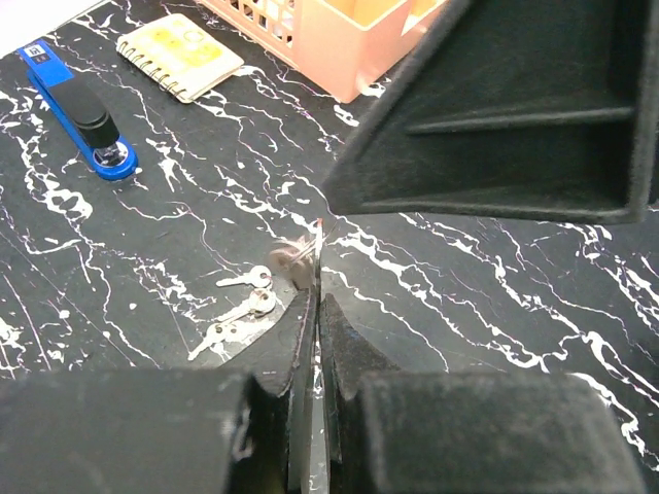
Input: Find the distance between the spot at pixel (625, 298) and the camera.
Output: 368 mm.
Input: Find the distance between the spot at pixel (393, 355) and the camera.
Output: 319 mm.
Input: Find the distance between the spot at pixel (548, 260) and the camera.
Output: 374 mm.
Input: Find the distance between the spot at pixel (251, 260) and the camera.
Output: 337 mm.
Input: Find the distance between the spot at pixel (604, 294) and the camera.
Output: 367 mm.
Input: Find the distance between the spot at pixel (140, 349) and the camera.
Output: 297 mm.
